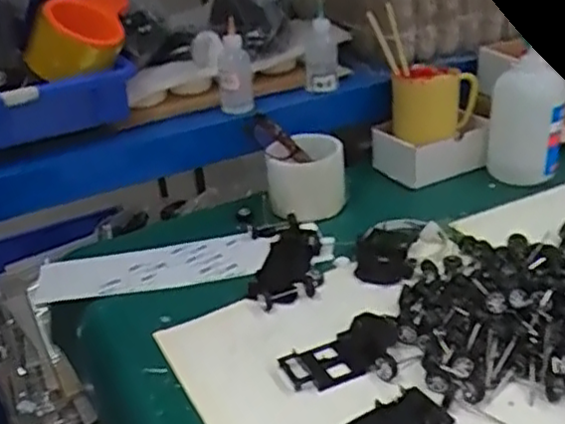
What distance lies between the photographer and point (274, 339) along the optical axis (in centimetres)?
56.7

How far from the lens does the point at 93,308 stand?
644 mm

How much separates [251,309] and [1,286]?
610 mm

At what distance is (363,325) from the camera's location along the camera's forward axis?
1.854ft

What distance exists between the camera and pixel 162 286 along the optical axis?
669 mm

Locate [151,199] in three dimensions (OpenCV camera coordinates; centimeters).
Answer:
(-21.7, -2.1, 111.5)

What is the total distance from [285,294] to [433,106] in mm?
327

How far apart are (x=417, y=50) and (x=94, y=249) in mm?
488

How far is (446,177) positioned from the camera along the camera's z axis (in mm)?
834

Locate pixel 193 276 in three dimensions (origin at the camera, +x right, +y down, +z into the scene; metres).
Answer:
(-0.090, 0.065, 0.679)

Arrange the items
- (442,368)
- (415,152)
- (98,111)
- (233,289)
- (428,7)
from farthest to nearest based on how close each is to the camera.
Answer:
(428,7)
(415,152)
(98,111)
(233,289)
(442,368)

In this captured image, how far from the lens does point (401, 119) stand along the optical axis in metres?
0.827

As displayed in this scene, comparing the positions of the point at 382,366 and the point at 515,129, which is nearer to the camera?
the point at 382,366

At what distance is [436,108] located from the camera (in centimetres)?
81.4

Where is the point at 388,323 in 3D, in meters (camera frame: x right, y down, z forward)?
(0.089, 0.094, 0.564)

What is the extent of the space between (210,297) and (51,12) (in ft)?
1.011

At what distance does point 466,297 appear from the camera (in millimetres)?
580

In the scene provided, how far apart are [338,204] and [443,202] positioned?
140mm

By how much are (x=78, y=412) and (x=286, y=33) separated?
1.819 ft

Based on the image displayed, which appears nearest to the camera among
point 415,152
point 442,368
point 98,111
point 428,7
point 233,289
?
point 442,368

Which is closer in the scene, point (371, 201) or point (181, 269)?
point (181, 269)

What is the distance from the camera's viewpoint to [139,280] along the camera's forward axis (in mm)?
673

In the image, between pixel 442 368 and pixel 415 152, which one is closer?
pixel 442 368
